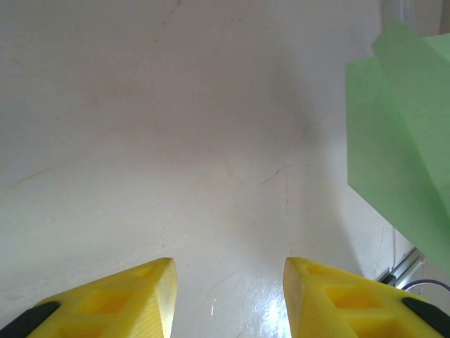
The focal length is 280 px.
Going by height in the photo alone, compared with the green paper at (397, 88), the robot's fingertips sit lower.
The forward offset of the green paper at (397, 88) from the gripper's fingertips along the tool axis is 12.0 centimeters.
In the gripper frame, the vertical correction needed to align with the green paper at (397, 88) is 4.1 centimeters up.
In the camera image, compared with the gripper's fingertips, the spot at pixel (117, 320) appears lower.
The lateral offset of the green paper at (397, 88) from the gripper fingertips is 11.3 centimeters right.
